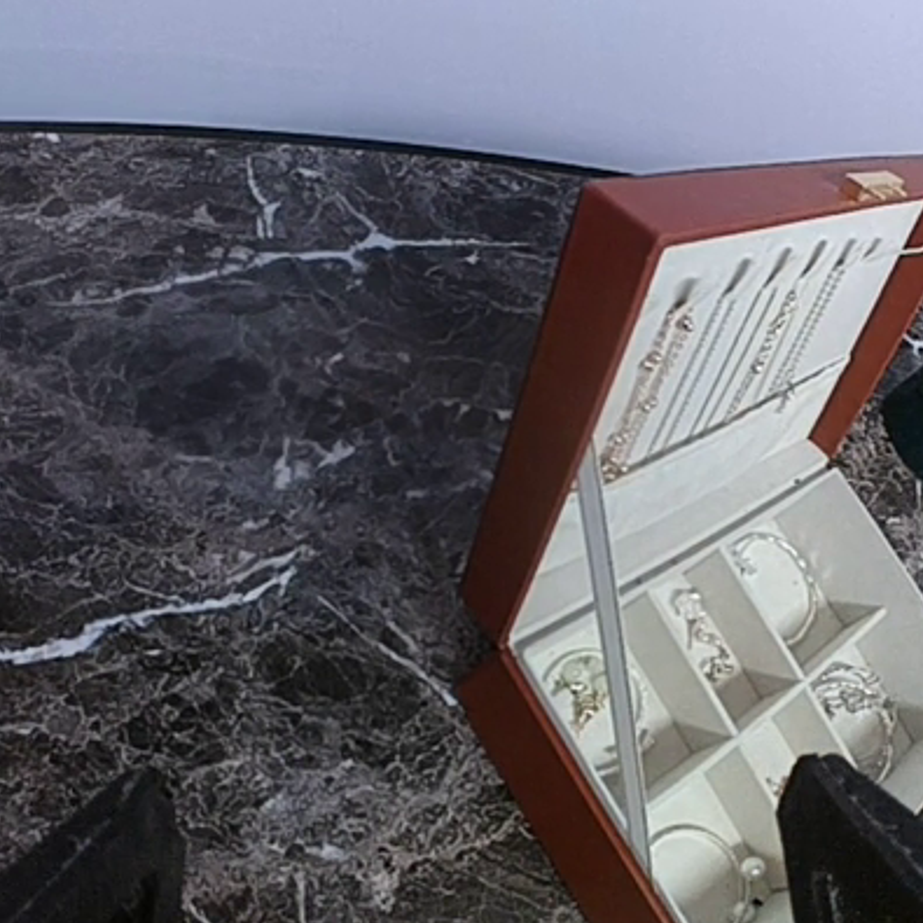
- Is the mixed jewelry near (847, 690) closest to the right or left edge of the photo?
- right
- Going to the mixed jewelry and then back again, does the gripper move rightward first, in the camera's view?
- yes
